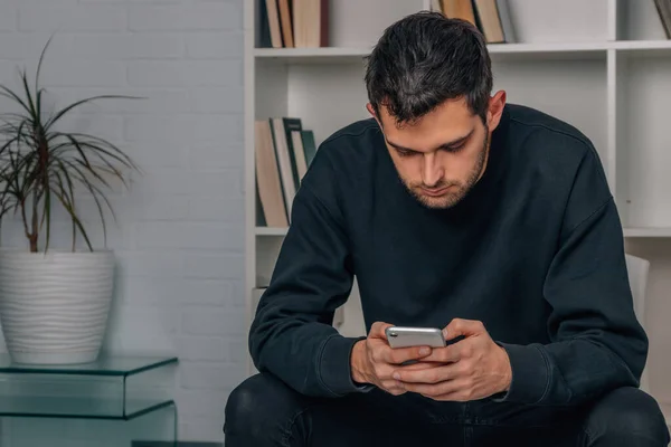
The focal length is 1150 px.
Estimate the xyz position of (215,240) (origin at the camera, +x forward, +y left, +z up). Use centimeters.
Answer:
(312, 33, -5)

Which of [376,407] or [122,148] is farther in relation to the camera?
[122,148]

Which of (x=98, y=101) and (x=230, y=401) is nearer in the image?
(x=230, y=401)

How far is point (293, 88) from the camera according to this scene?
120 inches

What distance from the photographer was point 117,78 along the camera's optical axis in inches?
124

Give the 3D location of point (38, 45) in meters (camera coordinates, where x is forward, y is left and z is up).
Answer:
(3.18, 0.82, 0.49)

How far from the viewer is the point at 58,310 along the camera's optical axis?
2.89 m

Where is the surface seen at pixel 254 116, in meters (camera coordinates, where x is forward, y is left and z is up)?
(2.79, 0.20, 0.26)

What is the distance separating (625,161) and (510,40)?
0.42 metres

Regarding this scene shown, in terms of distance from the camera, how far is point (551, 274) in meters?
1.75

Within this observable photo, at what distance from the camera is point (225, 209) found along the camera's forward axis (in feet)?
10.2

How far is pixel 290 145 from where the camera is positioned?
9.37 feet

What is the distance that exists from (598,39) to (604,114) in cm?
19

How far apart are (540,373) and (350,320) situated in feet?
4.81

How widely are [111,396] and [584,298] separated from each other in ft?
5.02

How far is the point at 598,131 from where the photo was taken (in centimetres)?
288

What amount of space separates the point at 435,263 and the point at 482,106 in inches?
11.4

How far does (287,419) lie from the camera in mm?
1666

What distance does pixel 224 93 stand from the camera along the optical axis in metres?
3.10

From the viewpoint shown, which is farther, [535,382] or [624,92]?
[624,92]

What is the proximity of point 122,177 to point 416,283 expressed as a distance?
1489 millimetres
